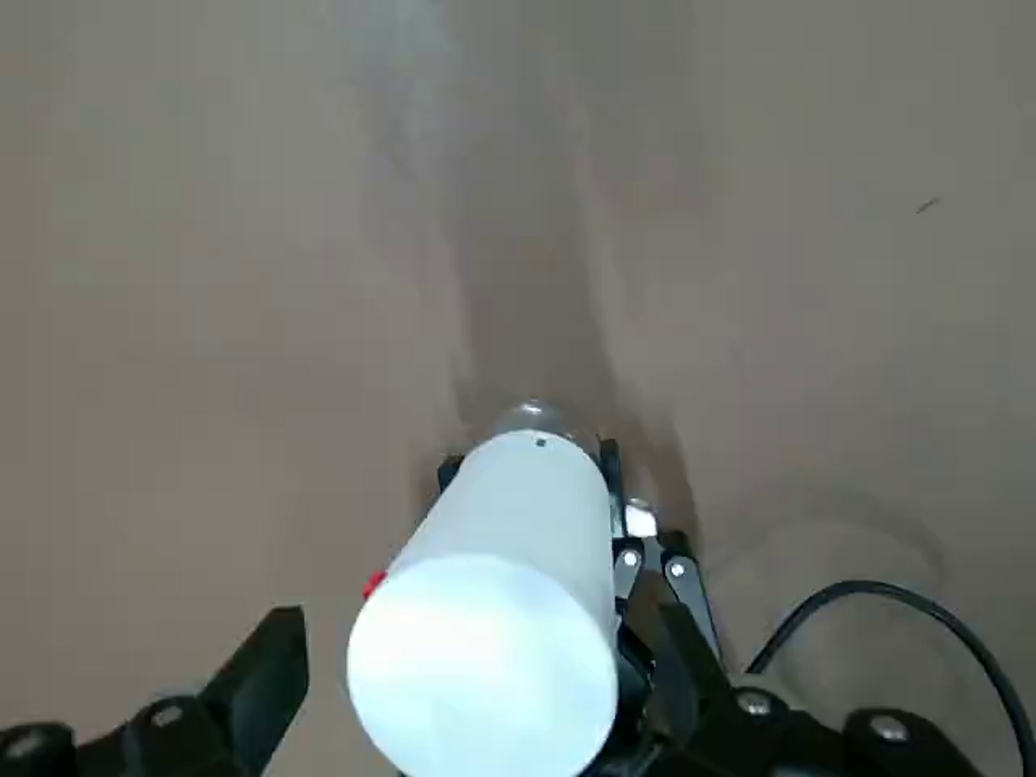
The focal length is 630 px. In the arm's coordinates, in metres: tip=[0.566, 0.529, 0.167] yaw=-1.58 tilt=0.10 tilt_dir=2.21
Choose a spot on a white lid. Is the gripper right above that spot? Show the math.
White lid: at (479, 670)
Spot straight below the gripper: (485, 610)
Gap right in the picture ≈ 0.003 m
Gap up in the picture ≈ 0.005 m, ignoring height (the point only appears below the landing spot because of the viewpoint)
Picture right, in the arm's axes = (cos(yaw), sin(yaw)) = (cos(-1.58), sin(-1.58)) = (-0.009, -1.000)
Picture up, in the arm's axes = (-sin(yaw), cos(yaw)) = (1.000, -0.009)
Move = gap right · picture right + gap up · picture up = 0.003 · (-0.009, -1.000) + 0.005 · (1.000, -0.009) = (0.005, -0.003) m
New position = tip + move = (0.566, 0.529) + (0.005, -0.003) = (0.571, 0.526) m
Distance to move = √(0.005² + (-0.003)²) = 0.006 m
Lined up (within 0.02 m)? 0.006 < 0.02, so yes
